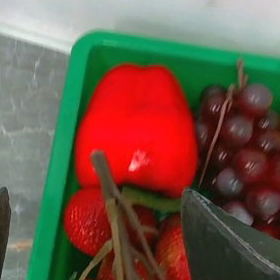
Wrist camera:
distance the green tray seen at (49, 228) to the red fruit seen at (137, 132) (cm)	7
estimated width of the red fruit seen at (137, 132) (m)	0.07
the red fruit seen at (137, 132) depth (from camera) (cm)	22
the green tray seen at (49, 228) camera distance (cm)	21
